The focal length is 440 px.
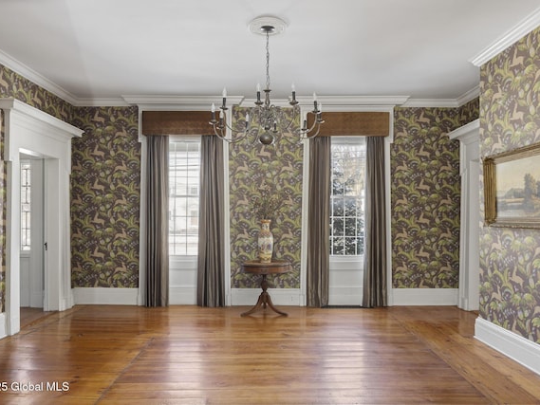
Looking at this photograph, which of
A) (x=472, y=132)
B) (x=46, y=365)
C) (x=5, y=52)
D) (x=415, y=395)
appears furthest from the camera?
(x=472, y=132)

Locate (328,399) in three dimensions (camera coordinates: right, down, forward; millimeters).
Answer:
(412, 1381, 3080)

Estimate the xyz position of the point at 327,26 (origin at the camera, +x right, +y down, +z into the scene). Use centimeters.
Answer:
(51, -156, 388)

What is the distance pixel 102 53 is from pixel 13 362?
307 centimetres

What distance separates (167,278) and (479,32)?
15.9 ft

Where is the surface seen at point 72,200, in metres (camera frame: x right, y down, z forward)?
(-2.86, -0.03, 6.42)

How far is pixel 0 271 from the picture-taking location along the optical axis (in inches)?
185

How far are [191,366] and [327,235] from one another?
3046 mm

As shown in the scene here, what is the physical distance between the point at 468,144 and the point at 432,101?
33.4 inches

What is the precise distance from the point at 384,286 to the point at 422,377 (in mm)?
2769

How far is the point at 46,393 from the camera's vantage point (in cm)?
323

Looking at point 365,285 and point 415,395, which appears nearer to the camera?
point 415,395

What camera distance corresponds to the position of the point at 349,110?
635 cm

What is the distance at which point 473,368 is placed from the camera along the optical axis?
12.1 feet

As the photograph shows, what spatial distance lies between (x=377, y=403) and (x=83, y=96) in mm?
5485

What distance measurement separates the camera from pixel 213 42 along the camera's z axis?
4270 millimetres

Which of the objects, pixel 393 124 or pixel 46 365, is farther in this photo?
pixel 393 124

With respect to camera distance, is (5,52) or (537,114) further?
(5,52)

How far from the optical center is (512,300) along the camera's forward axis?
13.0 feet

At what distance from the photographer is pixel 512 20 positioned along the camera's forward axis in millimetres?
3752

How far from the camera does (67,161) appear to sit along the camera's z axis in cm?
615

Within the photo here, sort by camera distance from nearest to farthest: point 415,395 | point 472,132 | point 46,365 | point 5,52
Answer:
point 415,395
point 46,365
point 5,52
point 472,132

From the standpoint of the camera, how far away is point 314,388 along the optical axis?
10.8ft
